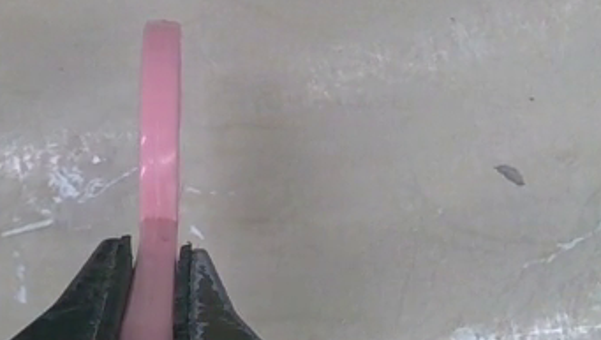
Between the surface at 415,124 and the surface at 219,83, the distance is 93 millimeters.
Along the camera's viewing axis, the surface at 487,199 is 364 millimeters out.
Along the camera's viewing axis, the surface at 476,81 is 364 millimeters out.
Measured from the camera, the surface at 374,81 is 362 millimeters away.
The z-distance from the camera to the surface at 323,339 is 360 millimeters.
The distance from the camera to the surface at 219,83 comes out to 358 millimeters.
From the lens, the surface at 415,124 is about 363 millimeters away.
